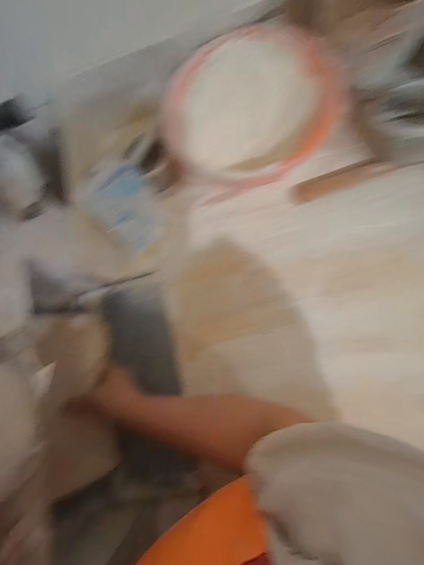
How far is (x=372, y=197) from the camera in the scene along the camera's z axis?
45.6cm

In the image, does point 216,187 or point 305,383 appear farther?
point 216,187

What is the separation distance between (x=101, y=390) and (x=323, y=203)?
47.5cm

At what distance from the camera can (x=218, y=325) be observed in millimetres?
495

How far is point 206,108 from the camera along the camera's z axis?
48.3 cm

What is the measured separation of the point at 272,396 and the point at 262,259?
23.8cm

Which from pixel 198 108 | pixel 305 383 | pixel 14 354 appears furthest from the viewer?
pixel 198 108

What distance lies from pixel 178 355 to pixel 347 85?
50.8 centimetres

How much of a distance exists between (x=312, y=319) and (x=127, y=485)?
424 mm

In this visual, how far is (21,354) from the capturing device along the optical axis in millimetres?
281

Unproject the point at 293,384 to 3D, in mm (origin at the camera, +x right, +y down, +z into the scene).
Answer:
(135, 169, 444)

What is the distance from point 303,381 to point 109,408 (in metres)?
0.307

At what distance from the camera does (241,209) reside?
0.501 metres

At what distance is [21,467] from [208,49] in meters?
0.646

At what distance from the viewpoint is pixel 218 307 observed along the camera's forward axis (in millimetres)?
501

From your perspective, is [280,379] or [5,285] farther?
[280,379]

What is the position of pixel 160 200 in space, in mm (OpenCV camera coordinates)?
(-96, -155, 504)

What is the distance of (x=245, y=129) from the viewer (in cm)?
48.6

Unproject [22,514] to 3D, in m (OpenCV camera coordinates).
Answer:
(-0.167, 0.204, 0.236)

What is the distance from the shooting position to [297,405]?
1.410ft

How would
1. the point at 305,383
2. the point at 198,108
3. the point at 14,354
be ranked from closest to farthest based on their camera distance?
the point at 14,354
the point at 305,383
the point at 198,108

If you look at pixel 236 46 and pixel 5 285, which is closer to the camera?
pixel 5 285

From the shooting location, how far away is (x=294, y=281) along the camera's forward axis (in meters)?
0.483
